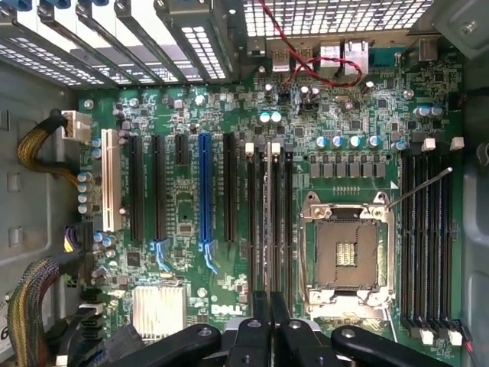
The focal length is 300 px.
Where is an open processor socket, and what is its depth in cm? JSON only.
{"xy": [348, 252], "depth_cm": 24.8}
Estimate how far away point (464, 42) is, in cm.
18.2
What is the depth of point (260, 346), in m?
0.085
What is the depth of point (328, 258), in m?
0.250
